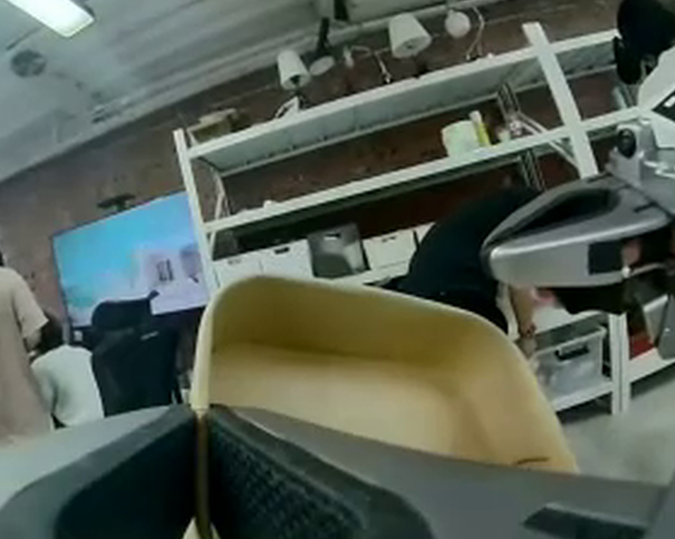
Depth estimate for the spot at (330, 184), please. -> 2.43 meters
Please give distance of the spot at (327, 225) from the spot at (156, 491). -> 2.35 meters
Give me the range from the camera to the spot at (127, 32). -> 1.82 meters
